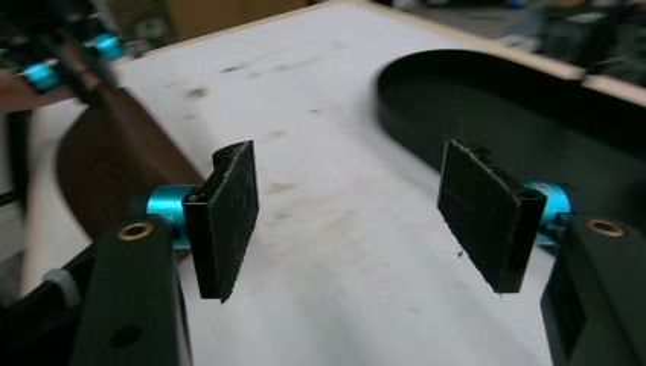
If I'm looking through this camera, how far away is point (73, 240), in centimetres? 24.3 cm
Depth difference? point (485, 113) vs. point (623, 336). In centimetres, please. 26.8 cm
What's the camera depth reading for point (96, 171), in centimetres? 19.4 cm
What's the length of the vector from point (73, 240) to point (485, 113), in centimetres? 36.5 cm
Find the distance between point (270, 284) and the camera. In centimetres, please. 20.5 cm
